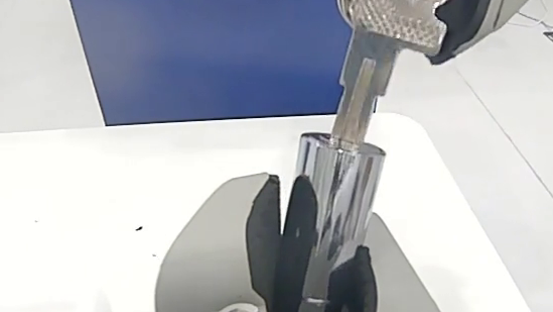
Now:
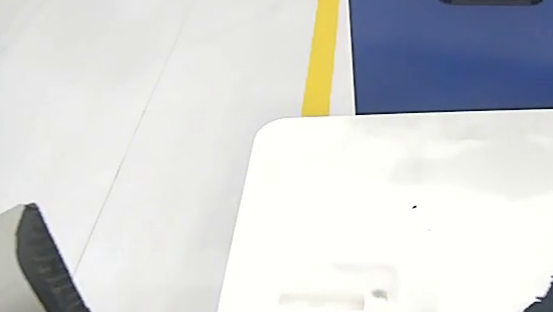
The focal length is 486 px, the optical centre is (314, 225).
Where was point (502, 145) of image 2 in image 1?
[258, 153]
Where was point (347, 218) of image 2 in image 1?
[41, 249]
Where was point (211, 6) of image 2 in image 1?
[4, 52]
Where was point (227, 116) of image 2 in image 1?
hidden
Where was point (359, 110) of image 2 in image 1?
[106, 129]
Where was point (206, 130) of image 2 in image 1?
out of view
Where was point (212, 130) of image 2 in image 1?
out of view
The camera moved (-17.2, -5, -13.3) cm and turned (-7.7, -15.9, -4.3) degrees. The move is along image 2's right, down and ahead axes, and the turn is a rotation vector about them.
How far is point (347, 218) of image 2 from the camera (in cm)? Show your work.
In image 1: (41, 249)
Lens distortion: small
Without the rotation = (41, 249) rotated by (7.7, 15.9, 4.3) degrees = (199, 170)
Disparity in x = 199 - 347 = -148 px
Pixels from centre = 199 - 314 = -115 px
Depth = (focal length * move right - pixels from centre * move ahead) / disparity = (486 * (-17.2) - (-115) * (-13.3)) / (-148) = (-8359.2 - 1529.5) / (-148) = -9888.7 / (-148) = 66.8 cm
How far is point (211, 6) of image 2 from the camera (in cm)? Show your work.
In image 1: (4, 52)
Lens distortion: too large to triangulate
Depth by eye ≈ 228.3 cm
